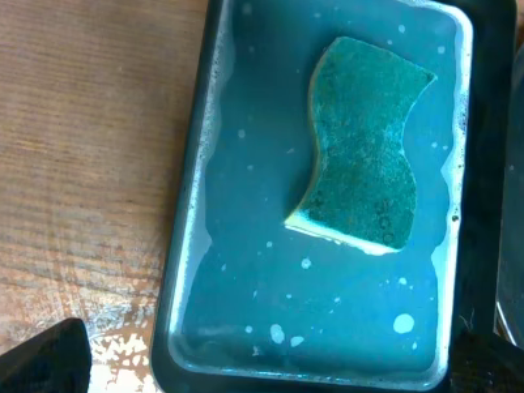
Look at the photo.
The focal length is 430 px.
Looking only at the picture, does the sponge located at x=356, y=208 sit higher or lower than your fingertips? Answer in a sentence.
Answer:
The sponge located at x=356, y=208 is higher in the picture.
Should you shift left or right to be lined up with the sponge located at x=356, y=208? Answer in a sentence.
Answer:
Relative to the gripper, the sponge is on the right.
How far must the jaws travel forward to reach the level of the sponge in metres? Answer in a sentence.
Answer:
Along the tool axis, the sponge sits beyond the tool tip by 0.143 m.
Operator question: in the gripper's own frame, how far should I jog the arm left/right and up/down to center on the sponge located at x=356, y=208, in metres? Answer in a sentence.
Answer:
Aligning the claw with the sponge located at x=356, y=208 in gripper coordinates takes 0.049 m right and 0.042 m down.
